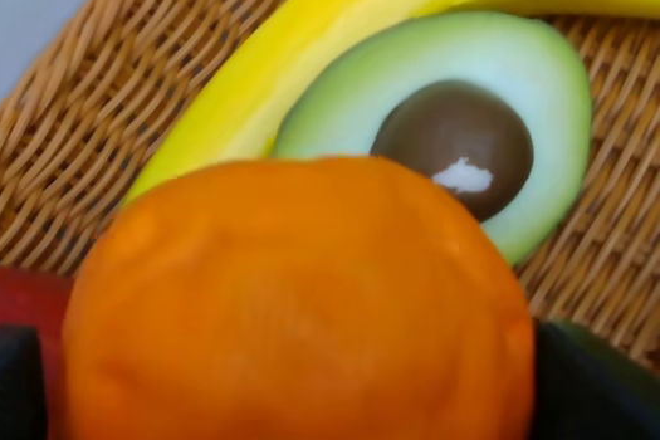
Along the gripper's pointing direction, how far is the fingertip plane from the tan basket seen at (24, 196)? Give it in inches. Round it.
3 in
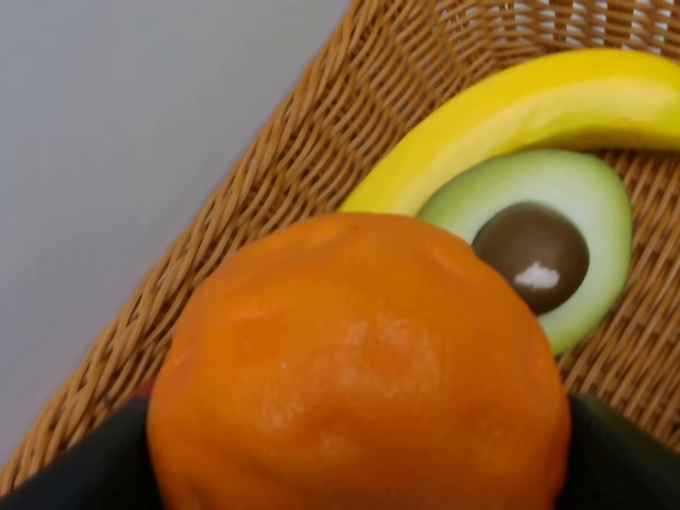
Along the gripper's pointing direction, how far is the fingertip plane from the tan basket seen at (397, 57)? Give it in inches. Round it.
7 in
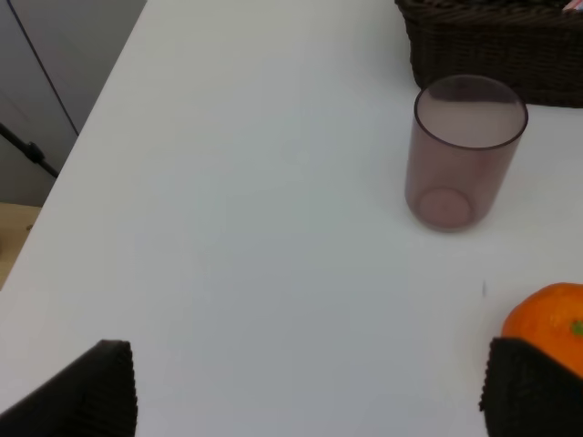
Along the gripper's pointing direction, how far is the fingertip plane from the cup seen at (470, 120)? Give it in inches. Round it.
10 in
